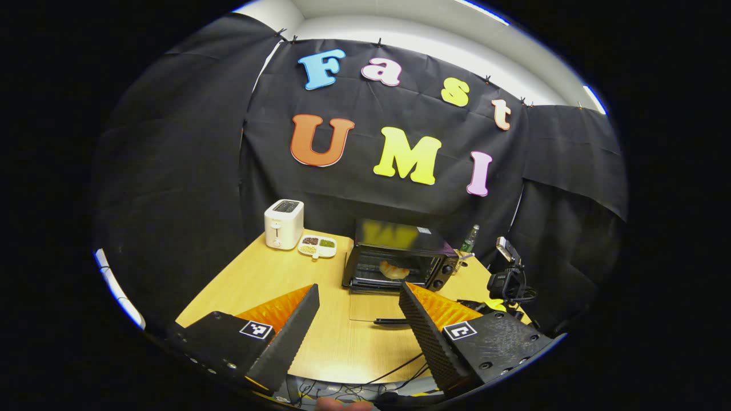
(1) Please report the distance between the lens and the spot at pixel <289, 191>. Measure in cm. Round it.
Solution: Approx. 85 cm.
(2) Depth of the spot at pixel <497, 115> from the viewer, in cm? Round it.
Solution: Approx. 76 cm.
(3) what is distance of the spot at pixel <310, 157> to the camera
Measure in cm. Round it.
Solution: Approx. 82 cm.
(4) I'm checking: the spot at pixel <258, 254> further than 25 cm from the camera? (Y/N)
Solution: Y.
